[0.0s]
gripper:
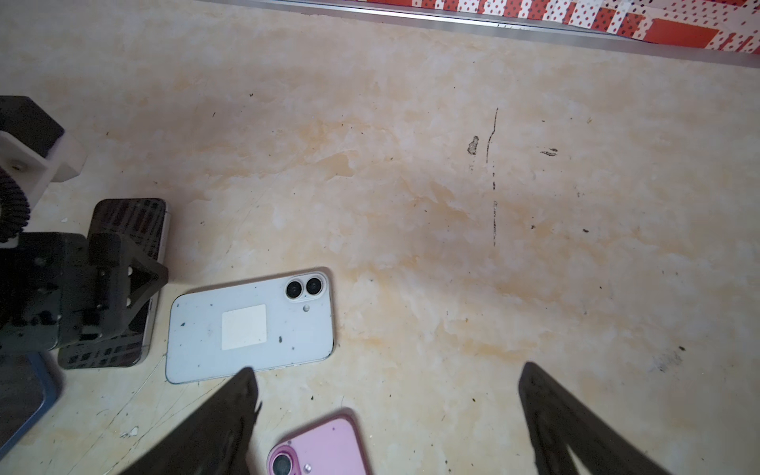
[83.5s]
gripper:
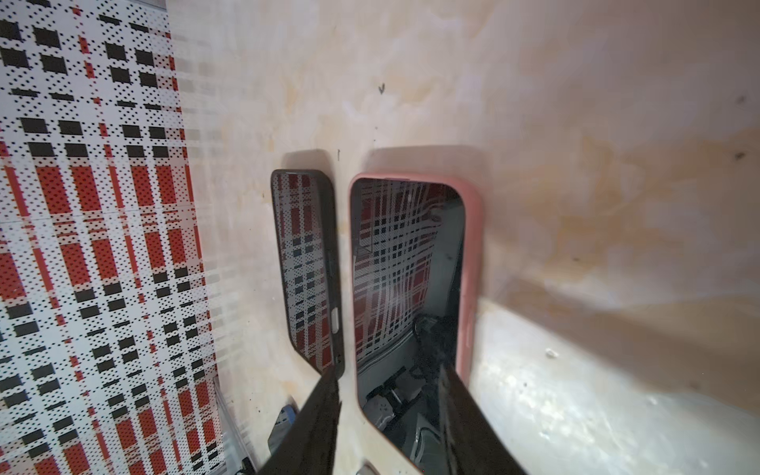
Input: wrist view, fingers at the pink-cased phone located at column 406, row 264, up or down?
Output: up
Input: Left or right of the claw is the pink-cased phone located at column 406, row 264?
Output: right
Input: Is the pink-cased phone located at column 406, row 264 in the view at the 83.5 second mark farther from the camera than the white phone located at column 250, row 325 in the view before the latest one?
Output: no
